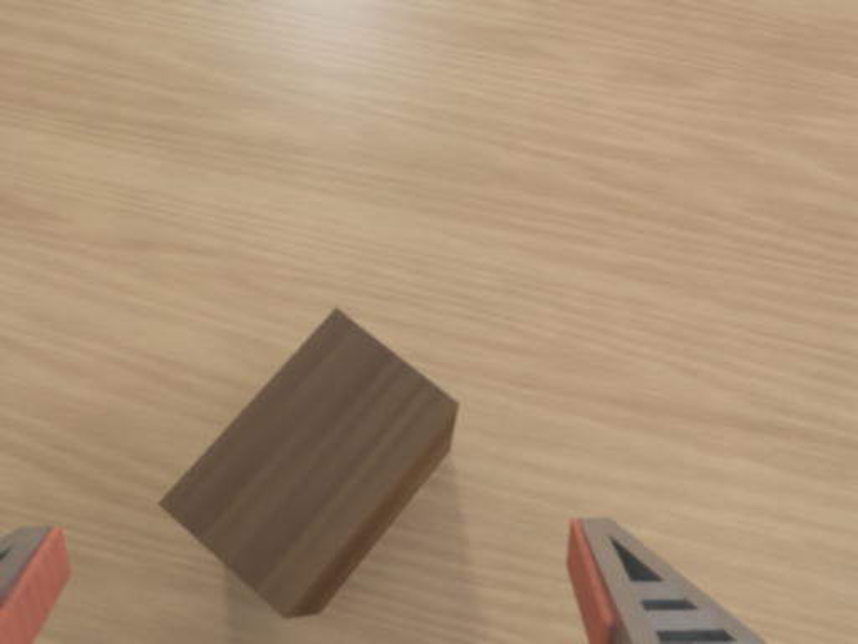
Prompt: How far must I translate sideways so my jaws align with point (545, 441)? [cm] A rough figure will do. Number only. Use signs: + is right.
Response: 4

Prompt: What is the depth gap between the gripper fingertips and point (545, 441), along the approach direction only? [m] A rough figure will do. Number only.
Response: 0.04

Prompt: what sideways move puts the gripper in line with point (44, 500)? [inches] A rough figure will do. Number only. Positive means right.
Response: -2

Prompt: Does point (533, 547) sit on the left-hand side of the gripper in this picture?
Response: No.

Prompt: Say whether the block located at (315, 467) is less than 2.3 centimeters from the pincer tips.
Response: Yes.

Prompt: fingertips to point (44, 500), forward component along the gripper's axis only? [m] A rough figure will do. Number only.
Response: 0.03

